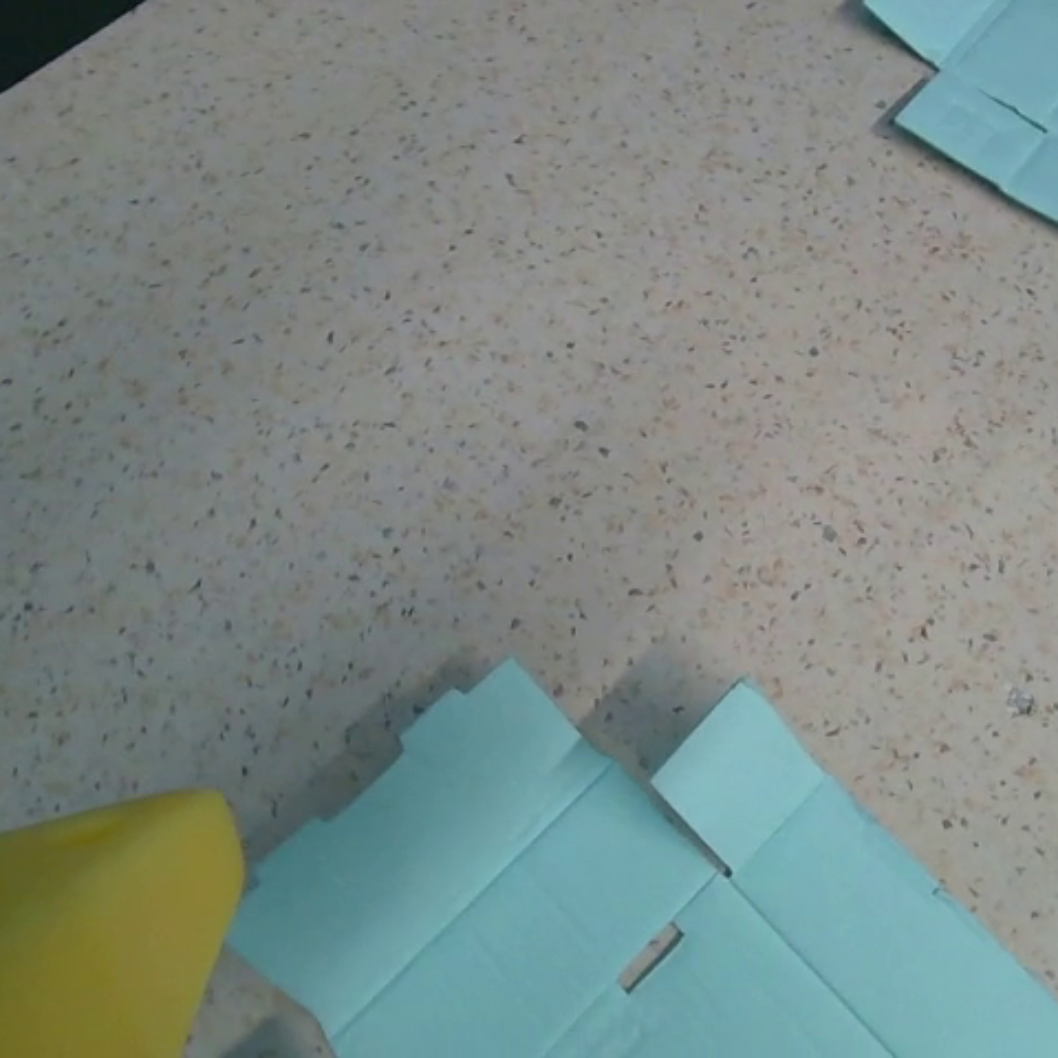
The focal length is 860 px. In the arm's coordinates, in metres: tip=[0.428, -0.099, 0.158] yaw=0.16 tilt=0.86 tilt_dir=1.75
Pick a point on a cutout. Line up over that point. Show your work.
Cutout: pixel (668, 937)
Spot straight below the gripper: (672, 862)
Error right in the image ≈ -0.001 m
Error up in the image ≈ -0.018 m
Image right, in the arm's axes = (cos(yaw), sin(yaw)) = (cos(0.16), sin(0.16)) = (0.987, 0.159)
Image up, in the arm's axes = (-sin(yaw), cos(yaw)) = (-0.159, 0.987)
Move = error right × image right + error up × image up = -0.001 × (0.987, 0.159) + (-0.018) × (-0.159, 0.987) = (0.002, -0.018) m
Goal = tip + move = (0.428, -0.099) + (0.002, -0.018) = (0.430, -0.117) m
Distance to move = √(0.002² + (-0.018)²) = 0.018 m
Lined up already (within 0.02 m)? 0.018 < 0.02, so yes
